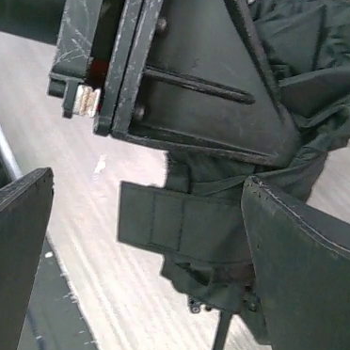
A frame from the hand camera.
camera-to-fabric @ (x=329, y=90) distance = 13 centimeters
gripper lateral delta to the fabric @ (x=329, y=90) = Right by 7 centimeters
